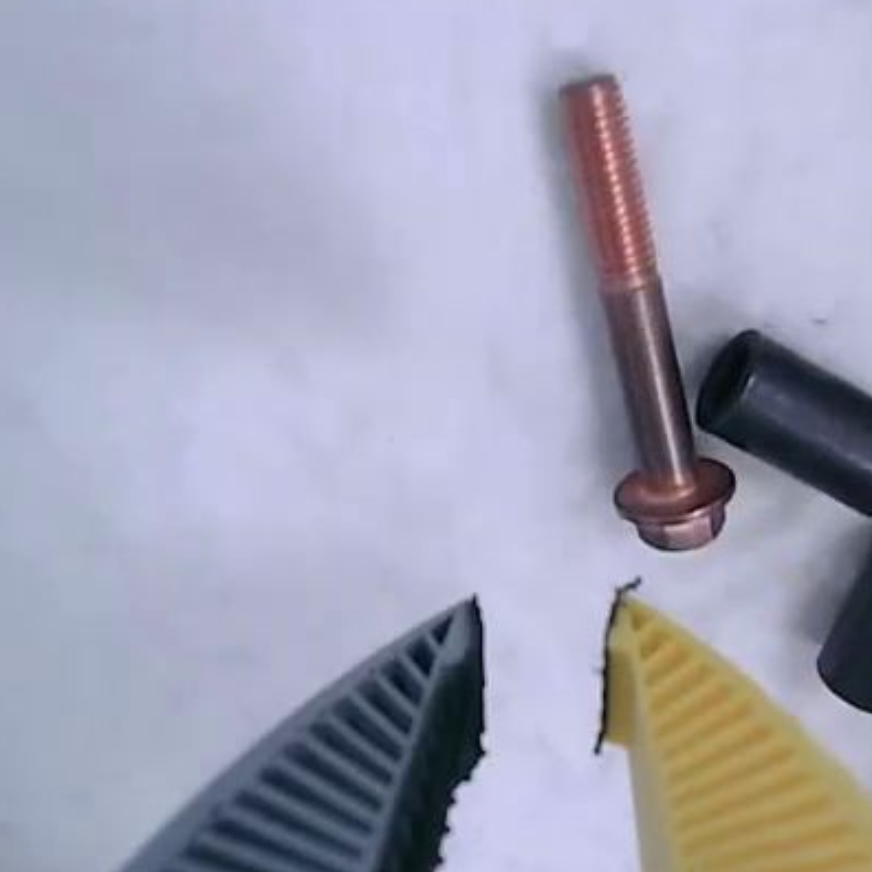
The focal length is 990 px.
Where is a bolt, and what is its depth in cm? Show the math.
Pixel: (641, 315)
Edges: (615, 80), (682, 549)
Apparent size = √((682 - 615)² + (549 - 80)²) = 474 px
Physical size ≈ 7.3 cm
Depth = focal length · physical size / apparent size = 990 · 7.3 / 474 = 15.2 cm
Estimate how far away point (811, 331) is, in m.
0.162
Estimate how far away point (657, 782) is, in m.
0.096
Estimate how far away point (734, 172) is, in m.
0.151
